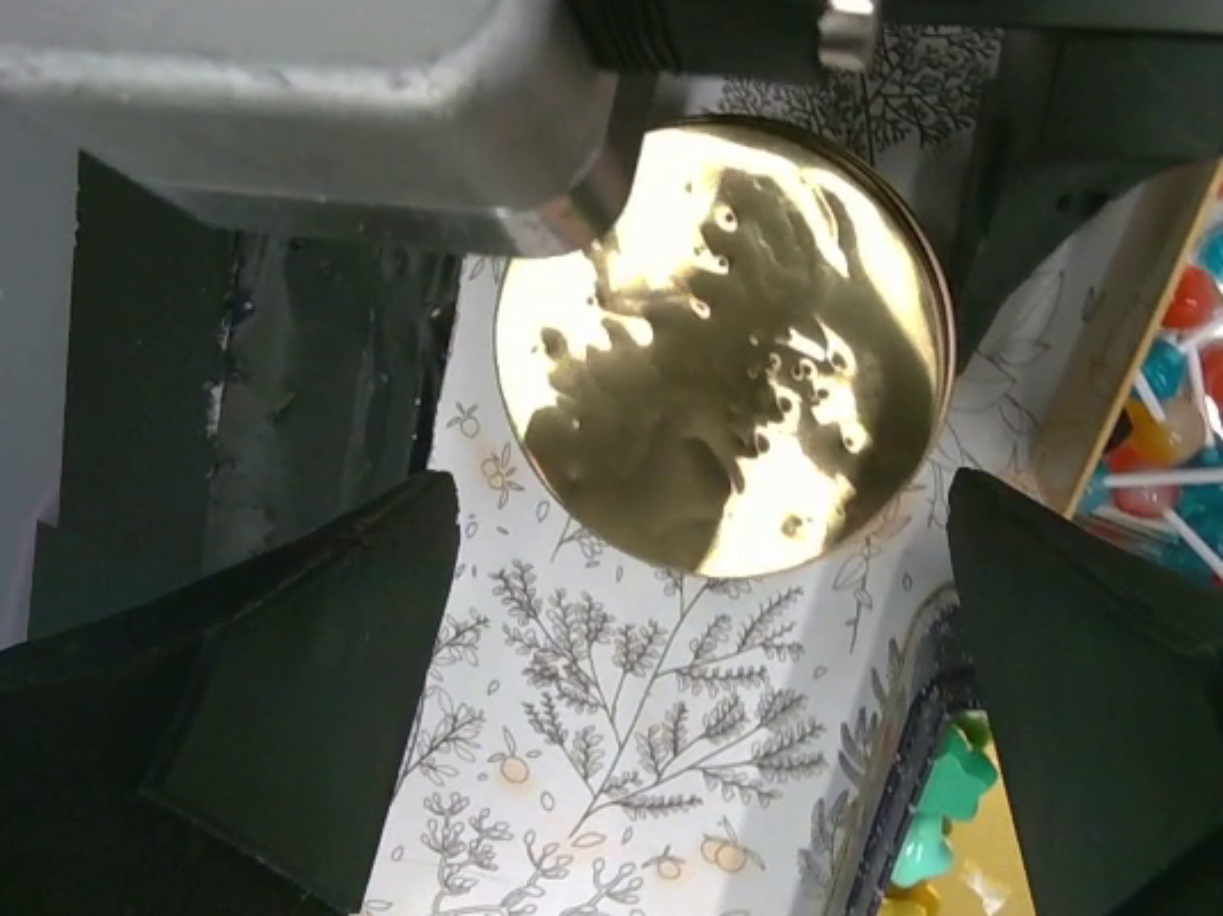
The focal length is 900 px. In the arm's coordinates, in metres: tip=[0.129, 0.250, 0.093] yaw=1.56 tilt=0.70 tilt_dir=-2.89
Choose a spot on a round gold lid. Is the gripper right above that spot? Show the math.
Round gold lid: at (722, 376)
Where the gripper would land: (717, 470)
Offset right in the image ≈ 0.001 m
Offset up in the image ≈ 0.017 m
Image right, in the arm's axes = (cos(yaw), sin(yaw)) = (cos(1.56), sin(1.56)) = (0.011, 1.000)
Image up, in the arm's axes = (-sin(yaw), cos(yaw)) = (-1.000, 0.011)
Move = offset right · image right + offset up · image up = 0.001 · (0.011, 1.000) + 0.017 · (-1.000, 0.011) = (-0.017, 0.001) m
Target = tip + move = (0.129, 0.250) + (-0.017, 0.001) = (0.112, 0.251) m
Length of the move = √((-0.017)² + 0.001²) = 0.017 m
Lined up (within 0.02 m)? 0.017 < 0.02, so yes
